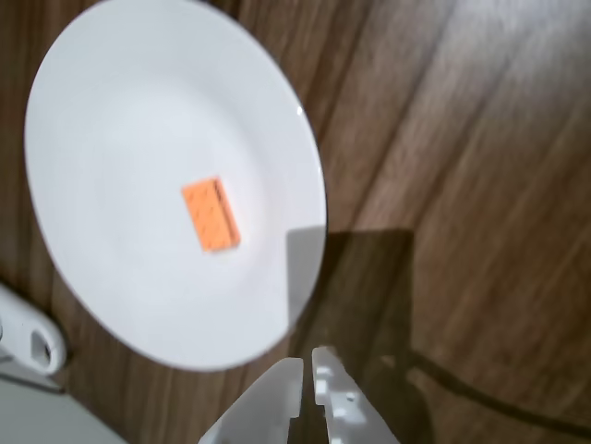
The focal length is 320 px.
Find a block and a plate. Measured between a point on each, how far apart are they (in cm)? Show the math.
Block: at (211, 215), depth ≈ 15.9 cm
Plate: at (112, 111), depth ≈ 18.1 cm
Offset in the image plane ≈ 8.5 cm
Depth offset = 18.1 − 15.9 = 2.2 cm
Distance = √(offset in the image plane² + depth offset²) = √(8.5² + 2.2²) = 8.8 cm
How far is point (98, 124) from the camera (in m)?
0.19
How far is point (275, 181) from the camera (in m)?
0.14
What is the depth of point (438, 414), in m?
0.15
